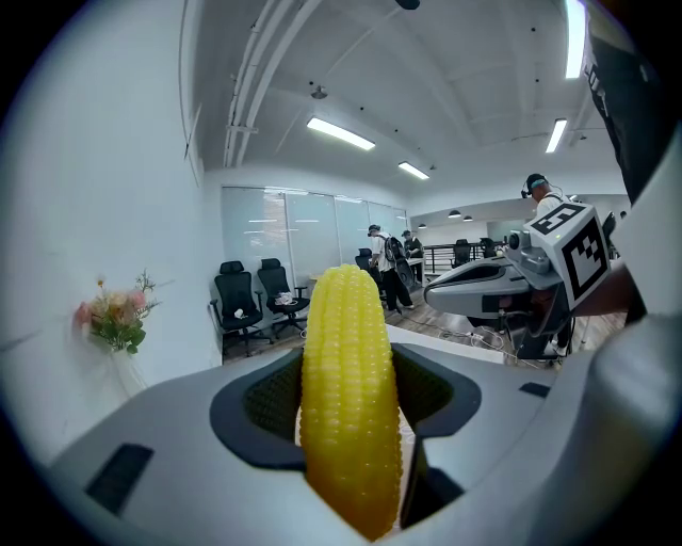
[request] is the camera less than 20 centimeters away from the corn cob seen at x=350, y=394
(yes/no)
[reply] yes
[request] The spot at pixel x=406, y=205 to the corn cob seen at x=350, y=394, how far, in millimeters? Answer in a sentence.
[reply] The corn cob seen at x=350, y=394 lies at a distance from the spot at pixel x=406, y=205 of about 5853 millimeters.
